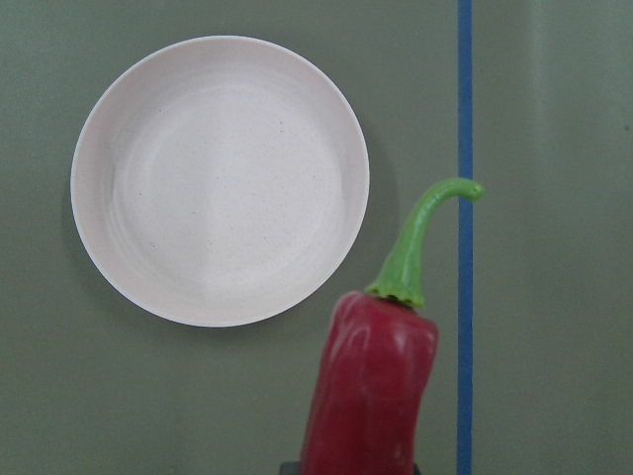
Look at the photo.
Give me the width of the plate, please.
A. 6.2 cm
B. 11.1 cm
C. 3.5 cm
D. 19.9 cm

D

If you measured from the camera, would the chili or the plate be closer?
A. the plate
B. the chili

B

Give me the direct distance from the chili at (370, 397) to the plate at (219, 179).
A. 24.4 cm
B. 44.0 cm

A

